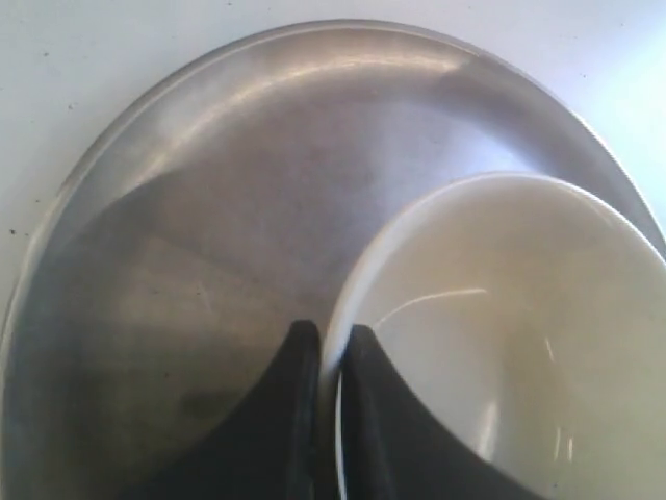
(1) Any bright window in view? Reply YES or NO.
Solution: NO
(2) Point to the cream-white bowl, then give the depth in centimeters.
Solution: (498, 314), 16.8 centimeters
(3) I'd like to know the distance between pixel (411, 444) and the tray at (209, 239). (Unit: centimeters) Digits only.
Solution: 10.8
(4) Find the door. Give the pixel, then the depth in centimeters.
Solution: Door not visible
